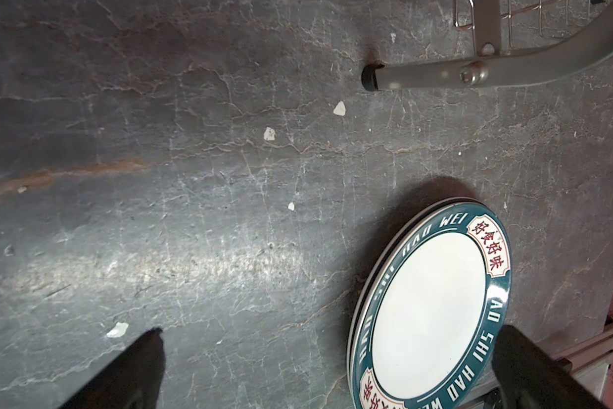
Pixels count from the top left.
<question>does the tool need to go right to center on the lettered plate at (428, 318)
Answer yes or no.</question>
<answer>yes</answer>
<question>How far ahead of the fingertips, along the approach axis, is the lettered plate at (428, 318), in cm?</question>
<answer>13.2 centimeters or so.</answer>
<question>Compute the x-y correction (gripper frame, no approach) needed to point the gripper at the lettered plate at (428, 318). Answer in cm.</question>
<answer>Move 8.4 centimeters to the right and 15.5 centimeters down.</answer>
